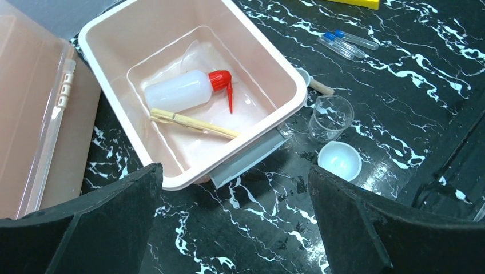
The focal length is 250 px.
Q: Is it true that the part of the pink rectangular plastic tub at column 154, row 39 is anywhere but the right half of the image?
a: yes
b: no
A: a
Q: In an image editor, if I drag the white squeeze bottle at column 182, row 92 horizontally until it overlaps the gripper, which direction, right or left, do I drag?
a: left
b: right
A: b
